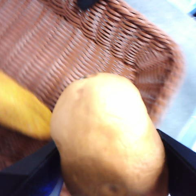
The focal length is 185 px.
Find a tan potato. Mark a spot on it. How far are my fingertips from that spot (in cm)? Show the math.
Where the fingertips would meet: pixel (113, 135), depth ≈ 13.3 cm
Tan potato: pixel (108, 139), depth ≈ 8.4 cm
Forward = object depth - fingertip depth = 8.4 - 13.3 = -4.9 cm
Right of the fingertips ≈ -0.2 cm
Down from the fingertips ≈ -0.8 cm
Total distance = √(forward² + right² + down²) = √((-4.9)² + (-0.2)² + (-0.8)²) = 5.0 cm
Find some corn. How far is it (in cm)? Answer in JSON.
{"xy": [8, 104], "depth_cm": 22.9}
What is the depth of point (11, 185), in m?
0.078
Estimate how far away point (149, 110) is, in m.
0.259
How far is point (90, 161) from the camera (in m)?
0.085
